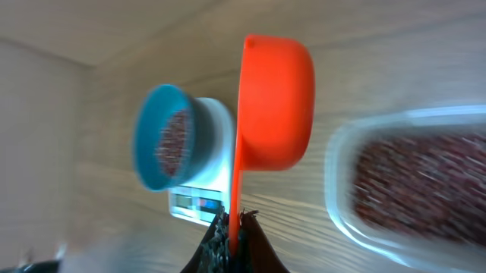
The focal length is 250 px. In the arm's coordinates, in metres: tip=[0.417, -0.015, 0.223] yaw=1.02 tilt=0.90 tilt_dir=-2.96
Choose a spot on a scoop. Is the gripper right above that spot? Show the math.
Scoop: pixel (277, 86)
Going straight down, the gripper lands at: (367, 200)
Offset right in the image ~ 0.018 m, after correcting for the viewing angle (in raw pixels, the point is left of the landing spot)
Offset up in the image ~ 0.052 m
Image right, in the arm's axes = (cos(yaw), sin(yaw)) = (cos(1.02), sin(1.02)) = (0.523, 0.852)
Image up, in the arm's axes = (-sin(yaw), cos(yaw)) = (-0.852, 0.523)
Move = offset right * image right + offset up * image up = 0.018 * (0.523, 0.852) + 0.052 * (-0.852, 0.523) = (-0.035, 0.043) m
New position = tip + move = (0.417, -0.015) + (-0.035, 0.043) = (0.382, 0.028) m
Distance to move = sqrt((-0.035)**2 + 0.043**2) = 0.055 m
Lined up (within 0.02 m)? 0.055 >= 0.02, so no
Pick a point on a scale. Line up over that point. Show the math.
Scale: pixel (198, 198)
Going straight down, the gripper lands at: (367, 200)
Offset right in the image ~ -0.277 m
Offset up in the image ~ -0.009 m
Image right, in the arm's axes = (cos(yaw), sin(yaw)) = (cos(1.02), sin(1.02)) = (0.523, 0.852)
Image up, in the arm's axes = (-sin(yaw), cos(yaw)) = (-0.852, 0.523)
Move = offset right * image right + offset up * image up = -0.277 * (0.523, 0.852) + (-0.009) * (-0.852, 0.523) = (-0.137, -0.241) m
New position = tip + move = (0.417, -0.015) + (-0.137, -0.241) = (0.280, -0.256) m
Distance to move = sqrt((-0.137)**2 + (-0.241)**2) = 0.277 m
Lined up before moving (within 0.02 m)? 0.277 >= 0.02, so no
